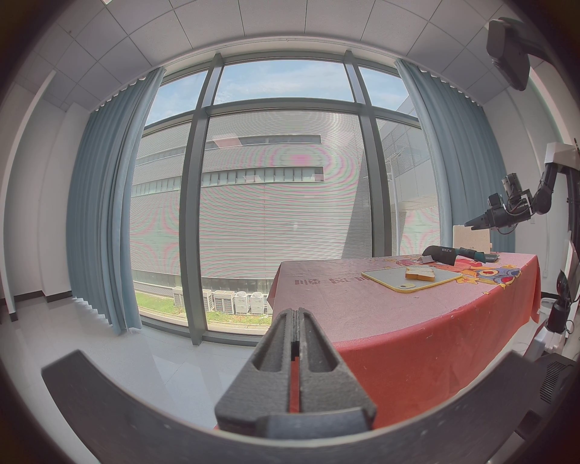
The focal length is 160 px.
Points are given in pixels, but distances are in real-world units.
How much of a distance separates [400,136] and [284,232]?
139.7 cm

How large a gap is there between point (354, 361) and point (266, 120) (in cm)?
152.5

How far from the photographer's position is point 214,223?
3.868 feet

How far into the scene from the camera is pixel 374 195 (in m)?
1.110

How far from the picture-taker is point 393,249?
1125 millimetres

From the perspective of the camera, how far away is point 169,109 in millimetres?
1105

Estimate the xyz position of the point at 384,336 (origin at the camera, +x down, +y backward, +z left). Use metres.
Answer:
(0.126, -0.149, -0.114)

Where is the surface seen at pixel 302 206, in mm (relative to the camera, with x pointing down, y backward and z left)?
(-187, -1175, -101)

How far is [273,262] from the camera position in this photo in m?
1.177

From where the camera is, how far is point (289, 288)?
353 millimetres

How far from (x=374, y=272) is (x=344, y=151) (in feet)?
3.571

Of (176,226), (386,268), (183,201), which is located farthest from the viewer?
(176,226)

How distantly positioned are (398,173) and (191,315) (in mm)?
2038

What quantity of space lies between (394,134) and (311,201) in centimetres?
104.5

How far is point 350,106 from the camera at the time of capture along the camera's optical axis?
3.613 feet

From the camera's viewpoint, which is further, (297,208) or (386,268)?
(297,208)

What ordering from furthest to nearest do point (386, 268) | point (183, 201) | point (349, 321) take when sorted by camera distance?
point (183, 201)
point (386, 268)
point (349, 321)

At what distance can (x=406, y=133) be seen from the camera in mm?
1137

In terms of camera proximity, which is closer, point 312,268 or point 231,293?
point 312,268

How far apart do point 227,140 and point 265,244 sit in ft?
3.061

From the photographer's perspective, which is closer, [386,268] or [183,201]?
[386,268]

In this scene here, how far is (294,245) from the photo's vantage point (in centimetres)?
117.7

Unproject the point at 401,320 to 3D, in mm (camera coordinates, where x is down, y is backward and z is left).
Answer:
(127, -175, -160)
